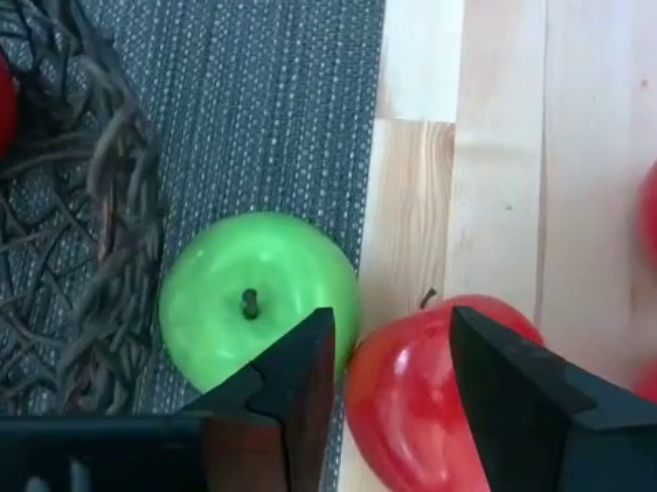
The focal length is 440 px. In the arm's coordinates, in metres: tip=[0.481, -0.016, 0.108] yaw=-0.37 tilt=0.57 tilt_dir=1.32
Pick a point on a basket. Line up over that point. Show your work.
Basket: at (34, 237)
Where the gripper would land: (390, 334)
Offset right in the image ~ -0.189 m
Offset up in the image ~ 0.054 m
Image right, in the arm's axes = (cos(yaw), sin(yaw)) = (cos(-0.37), sin(-0.37)) = (0.932, -0.362)
Image up, in the arm's axes = (-sin(yaw), cos(yaw)) = (0.362, 0.932)
Move = offset right * image right + offset up * image up = -0.189 * (0.932, -0.362) + 0.054 * (0.362, 0.932) = (-0.157, 0.119) m
New position = tip + move = (0.481, -0.016) + (-0.157, 0.119) = (0.324, 0.103) m
Length of the move = sqrt((-0.157)**2 + 0.119**2) = 0.197 m
Lined up before the move (within 0.02 m)? 0.197 >= 0.02, so no
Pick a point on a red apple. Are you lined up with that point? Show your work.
Red apple: at (405, 414)
Where the gripper would land: (390, 334)
Offset right in the image ~ 0.005 m
Offset up in the image ~ -0.028 m
Image right, in the arm's axes = (cos(yaw), sin(yaw)) = (cos(-0.37), sin(-0.37)) = (0.932, -0.362)
Image up, in the arm's axes = (-sin(yaw), cos(yaw)) = (0.362, 0.932)
Move = offset right * image right + offset up * image up = 0.005 * (0.932, -0.362) + (-0.028) * (0.362, 0.932) = (-0.005, -0.028) m
New position = tip + move = (0.481, -0.016) + (-0.005, -0.028) = (0.476, -0.044) m
Length of the move = sqrt((-0.005)**2 + (-0.028)**2) = 0.028 m
Lined up (within 0.02 m)? 0.028 >= 0.02, so no
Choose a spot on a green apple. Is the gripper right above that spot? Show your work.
Green apple: at (262, 271)
Where the gripper would land: (390, 334)
Offset right in the image ~ -0.046 m
Offset up in the image ~ 0.023 m
Image right, in the arm's axes = (cos(yaw), sin(yaw)) = (cos(-0.37), sin(-0.37)) = (0.932, -0.362)
Image up, in the arm's axes = (-sin(yaw), cos(yaw)) = (0.362, 0.932)
Move = offset right * image right + offset up * image up = -0.046 * (0.932, -0.362) + 0.023 * (0.362, 0.932) = (-0.035, 0.038) m
New position = tip + move = (0.481, -0.016) + (-0.035, 0.038) = (0.446, 0.022) m
Length of the move = sqrt((-0.035)**2 + 0.038**2) = 0.052 m
Lined up (within 0.02 m)? 0.052 >= 0.02, so no
